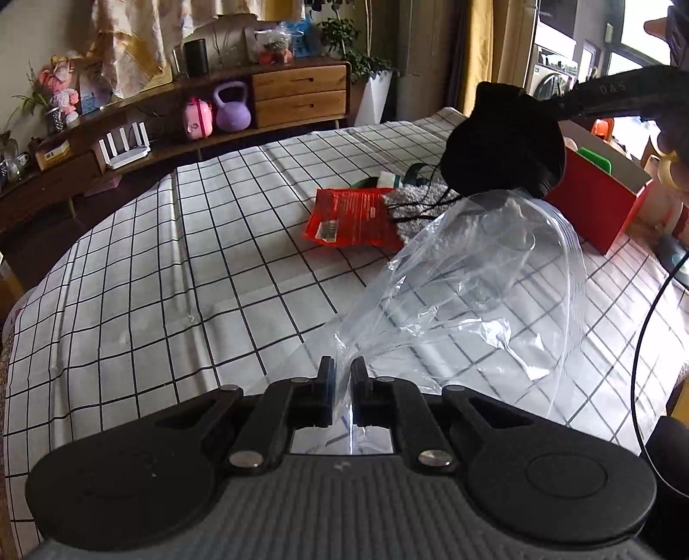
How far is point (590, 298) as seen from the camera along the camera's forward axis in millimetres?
296

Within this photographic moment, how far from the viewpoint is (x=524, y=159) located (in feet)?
0.688

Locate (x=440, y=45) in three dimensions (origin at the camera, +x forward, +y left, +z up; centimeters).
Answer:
(138.6, -55.9, 136.1)

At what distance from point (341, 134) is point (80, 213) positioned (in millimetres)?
1561

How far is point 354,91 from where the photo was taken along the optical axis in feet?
5.102

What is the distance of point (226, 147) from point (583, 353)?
1.830m

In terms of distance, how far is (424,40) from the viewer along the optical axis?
1.386 metres

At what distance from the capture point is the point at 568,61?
144.9 centimetres

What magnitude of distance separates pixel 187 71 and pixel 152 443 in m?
1.854

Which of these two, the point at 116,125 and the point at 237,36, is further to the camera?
the point at 237,36

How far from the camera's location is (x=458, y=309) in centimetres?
28.3

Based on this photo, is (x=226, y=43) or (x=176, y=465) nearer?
(x=176, y=465)

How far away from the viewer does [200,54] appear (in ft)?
4.036

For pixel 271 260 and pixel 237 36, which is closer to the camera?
pixel 271 260

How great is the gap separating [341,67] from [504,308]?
5.297ft

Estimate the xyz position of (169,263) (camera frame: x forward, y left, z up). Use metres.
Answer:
(0.322, 0.191, 0.025)

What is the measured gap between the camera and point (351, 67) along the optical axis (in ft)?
4.655
